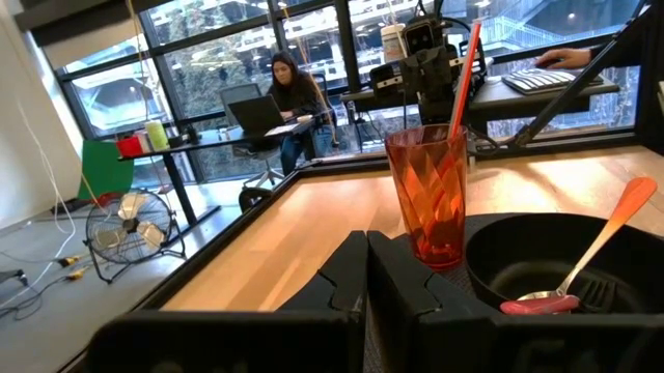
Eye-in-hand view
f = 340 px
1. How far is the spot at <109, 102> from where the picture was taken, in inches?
about 153.2 inches
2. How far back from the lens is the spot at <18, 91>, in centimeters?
about 360.7 centimeters
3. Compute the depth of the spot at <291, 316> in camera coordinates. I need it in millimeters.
about 34 millimeters
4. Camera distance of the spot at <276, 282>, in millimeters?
about 432 millimeters
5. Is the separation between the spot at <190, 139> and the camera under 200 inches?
yes
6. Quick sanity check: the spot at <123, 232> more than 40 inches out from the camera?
yes
